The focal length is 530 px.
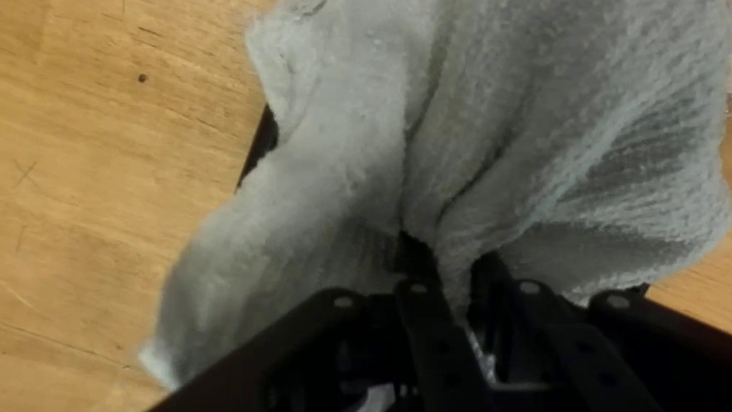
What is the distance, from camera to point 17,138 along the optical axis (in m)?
0.28

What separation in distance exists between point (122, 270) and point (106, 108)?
0.09 meters

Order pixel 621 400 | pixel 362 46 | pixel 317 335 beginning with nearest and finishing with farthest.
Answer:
1. pixel 621 400
2. pixel 317 335
3. pixel 362 46

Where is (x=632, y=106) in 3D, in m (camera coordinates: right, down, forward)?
(0.069, -0.026, 0.141)

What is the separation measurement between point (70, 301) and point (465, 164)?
257mm

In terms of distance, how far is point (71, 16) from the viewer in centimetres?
26.1

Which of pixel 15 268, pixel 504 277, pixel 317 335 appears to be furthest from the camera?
pixel 15 268

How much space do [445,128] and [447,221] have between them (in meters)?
0.03

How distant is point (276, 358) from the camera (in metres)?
0.10

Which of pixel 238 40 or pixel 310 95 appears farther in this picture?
pixel 238 40

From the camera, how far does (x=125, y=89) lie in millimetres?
273

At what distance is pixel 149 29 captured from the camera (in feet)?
0.87

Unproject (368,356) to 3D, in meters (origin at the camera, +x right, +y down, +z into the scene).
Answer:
(0.000, 0.034, 0.121)

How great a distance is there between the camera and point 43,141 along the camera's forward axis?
0.907ft

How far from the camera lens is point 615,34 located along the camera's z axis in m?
0.14

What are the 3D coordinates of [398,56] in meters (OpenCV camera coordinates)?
(0.010, -0.044, 0.155)

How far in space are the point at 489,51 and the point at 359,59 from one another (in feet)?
0.12

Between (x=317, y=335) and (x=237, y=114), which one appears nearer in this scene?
(x=317, y=335)

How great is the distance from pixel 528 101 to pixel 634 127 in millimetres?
29

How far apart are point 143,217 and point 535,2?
0.23 metres

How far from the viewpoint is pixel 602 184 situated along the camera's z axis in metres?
0.15

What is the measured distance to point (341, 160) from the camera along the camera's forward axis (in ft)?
0.53

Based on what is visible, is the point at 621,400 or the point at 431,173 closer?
the point at 621,400
